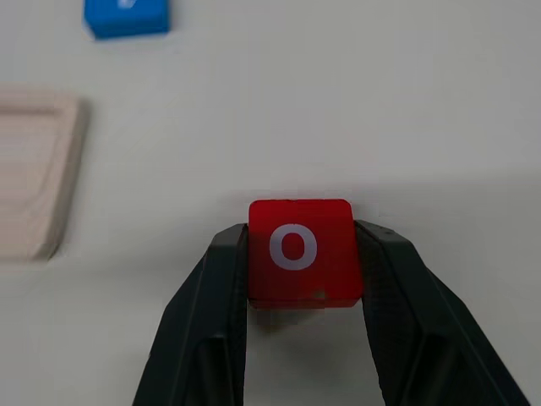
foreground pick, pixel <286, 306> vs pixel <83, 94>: pixel <286, 306>
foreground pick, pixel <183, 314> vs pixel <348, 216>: pixel <183, 314>
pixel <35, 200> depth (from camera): 10.6 cm
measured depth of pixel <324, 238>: 9.3 cm
